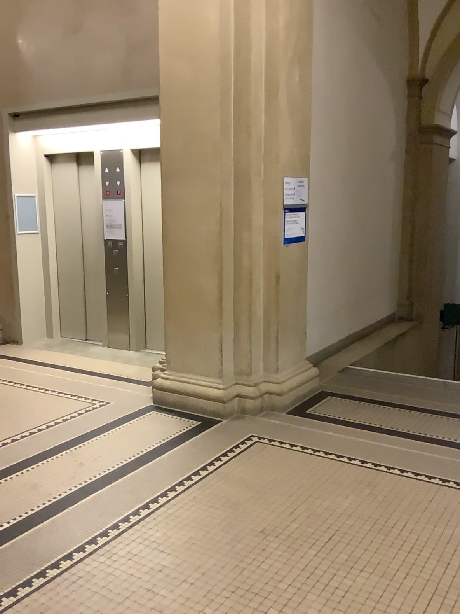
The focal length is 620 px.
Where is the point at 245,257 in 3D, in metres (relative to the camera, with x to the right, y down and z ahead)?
(0.12, -0.38, 4.80)

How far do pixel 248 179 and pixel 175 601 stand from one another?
3.11 m

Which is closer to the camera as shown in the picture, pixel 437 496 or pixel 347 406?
pixel 437 496

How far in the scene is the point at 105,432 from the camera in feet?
14.5

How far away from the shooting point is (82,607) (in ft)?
8.14

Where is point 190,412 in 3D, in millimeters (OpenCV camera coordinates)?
(-315, 826, 4858)

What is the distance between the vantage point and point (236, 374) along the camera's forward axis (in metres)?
4.87

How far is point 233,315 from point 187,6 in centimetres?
229

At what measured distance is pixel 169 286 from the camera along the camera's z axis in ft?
16.2

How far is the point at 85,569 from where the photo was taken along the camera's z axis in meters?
2.74

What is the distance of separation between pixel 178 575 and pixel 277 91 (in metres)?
3.48

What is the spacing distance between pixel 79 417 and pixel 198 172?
2.06 m

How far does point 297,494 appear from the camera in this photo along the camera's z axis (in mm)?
3473

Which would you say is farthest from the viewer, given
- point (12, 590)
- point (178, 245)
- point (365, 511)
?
point (178, 245)

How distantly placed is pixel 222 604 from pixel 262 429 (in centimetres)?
199

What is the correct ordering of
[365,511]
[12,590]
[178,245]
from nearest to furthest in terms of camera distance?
[12,590], [365,511], [178,245]

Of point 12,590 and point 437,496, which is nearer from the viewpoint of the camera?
point 12,590

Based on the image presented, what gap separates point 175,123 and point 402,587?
11.3ft

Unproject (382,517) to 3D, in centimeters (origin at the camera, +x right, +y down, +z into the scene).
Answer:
(78, 108, 320)

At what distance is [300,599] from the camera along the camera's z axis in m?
2.55

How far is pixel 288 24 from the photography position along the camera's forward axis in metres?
4.69

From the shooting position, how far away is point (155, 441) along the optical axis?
426cm

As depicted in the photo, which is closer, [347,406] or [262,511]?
[262,511]
